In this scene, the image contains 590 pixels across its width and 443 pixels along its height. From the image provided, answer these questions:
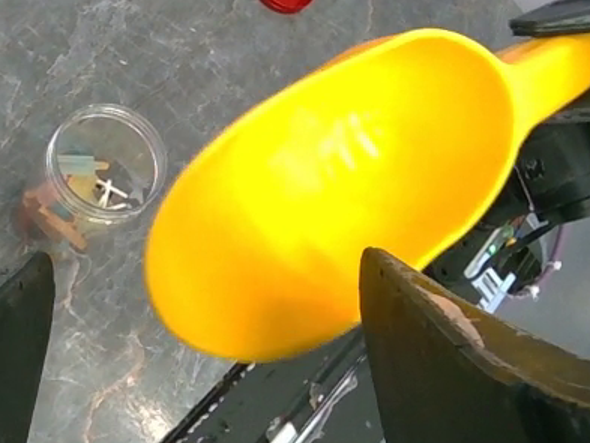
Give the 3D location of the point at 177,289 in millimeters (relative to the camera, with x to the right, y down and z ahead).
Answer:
(-23, 13, 127)

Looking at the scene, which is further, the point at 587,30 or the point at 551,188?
the point at 551,188

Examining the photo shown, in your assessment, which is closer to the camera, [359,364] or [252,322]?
[252,322]

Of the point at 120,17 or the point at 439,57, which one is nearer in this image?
the point at 439,57

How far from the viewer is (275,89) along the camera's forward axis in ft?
1.806

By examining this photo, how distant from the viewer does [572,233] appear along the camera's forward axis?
2.295ft

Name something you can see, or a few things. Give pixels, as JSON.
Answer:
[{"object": "clear jar", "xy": [102, 167]}]

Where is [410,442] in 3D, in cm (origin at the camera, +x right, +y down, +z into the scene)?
(1.9, 3.7, 11.6)

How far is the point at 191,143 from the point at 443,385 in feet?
1.366

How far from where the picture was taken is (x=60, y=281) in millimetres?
413

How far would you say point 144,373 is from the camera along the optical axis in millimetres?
428

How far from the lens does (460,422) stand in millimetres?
93

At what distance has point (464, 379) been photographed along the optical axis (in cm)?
9.1

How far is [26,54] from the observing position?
17.29 inches

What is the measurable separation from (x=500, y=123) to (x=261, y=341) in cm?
9.6

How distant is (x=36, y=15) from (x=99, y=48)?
0.052 m

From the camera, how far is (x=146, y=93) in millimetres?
483

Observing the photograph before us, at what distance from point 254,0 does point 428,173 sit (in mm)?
424
